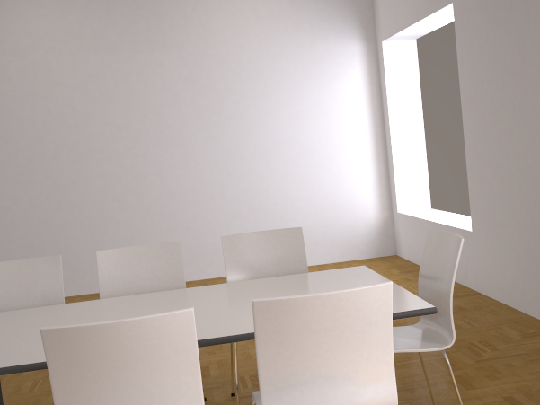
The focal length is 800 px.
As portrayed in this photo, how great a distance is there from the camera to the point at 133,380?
8.53 ft

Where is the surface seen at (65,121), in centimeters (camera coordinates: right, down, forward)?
(-220, -87, 875)

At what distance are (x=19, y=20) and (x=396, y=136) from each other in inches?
168

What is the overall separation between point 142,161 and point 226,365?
4016 mm

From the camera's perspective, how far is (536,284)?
5.53 m

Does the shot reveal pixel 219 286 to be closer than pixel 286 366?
No

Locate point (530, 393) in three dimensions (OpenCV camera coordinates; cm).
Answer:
(136, 100, 407)

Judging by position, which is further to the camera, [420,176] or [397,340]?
[420,176]

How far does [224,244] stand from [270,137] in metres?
4.53

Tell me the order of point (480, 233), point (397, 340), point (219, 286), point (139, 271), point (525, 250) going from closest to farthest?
point (397, 340), point (219, 286), point (139, 271), point (525, 250), point (480, 233)

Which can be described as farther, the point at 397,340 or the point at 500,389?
the point at 500,389

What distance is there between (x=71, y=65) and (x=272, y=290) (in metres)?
5.65

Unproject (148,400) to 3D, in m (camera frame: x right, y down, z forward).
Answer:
(-0.39, 0.64, 2.62)

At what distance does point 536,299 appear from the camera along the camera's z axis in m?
5.56

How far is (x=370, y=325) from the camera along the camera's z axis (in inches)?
105

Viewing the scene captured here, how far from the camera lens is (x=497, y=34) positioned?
574 centimetres

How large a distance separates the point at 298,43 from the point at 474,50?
3.13 m

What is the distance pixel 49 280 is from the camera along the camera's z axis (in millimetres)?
4488

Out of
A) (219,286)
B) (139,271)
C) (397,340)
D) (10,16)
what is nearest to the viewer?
(397,340)

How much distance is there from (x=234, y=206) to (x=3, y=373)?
6.14 meters

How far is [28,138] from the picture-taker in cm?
872

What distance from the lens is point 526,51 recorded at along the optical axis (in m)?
5.28

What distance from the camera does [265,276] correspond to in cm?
461
